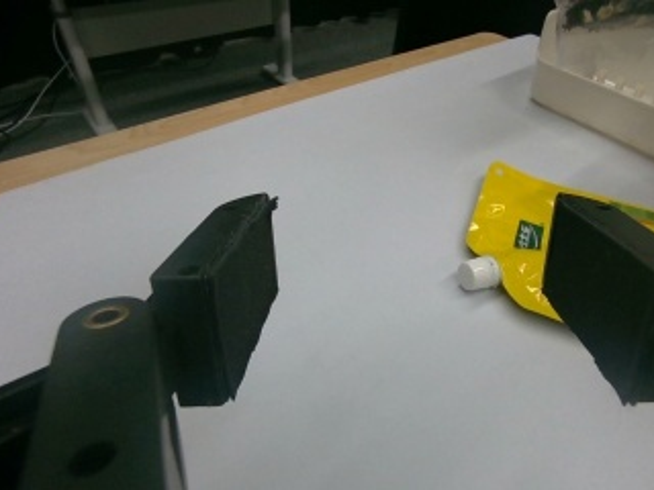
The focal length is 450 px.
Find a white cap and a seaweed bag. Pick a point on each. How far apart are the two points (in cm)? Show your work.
White cap: pixel (479, 272), depth ≈ 28.2 cm
Seaweed bag: pixel (511, 219), depth ≈ 34.0 cm
Offset in the image plane ≈ 5.3 cm
Depth offset = 34.0 - 28.2 = 5.8 cm
Straight-line distance = √(offset in the image plane² + depth offset²) = √(5.3² + 5.8²) = 7.9 cm
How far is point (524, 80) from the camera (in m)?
0.566
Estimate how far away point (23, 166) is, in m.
0.374
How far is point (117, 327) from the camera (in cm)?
6.8
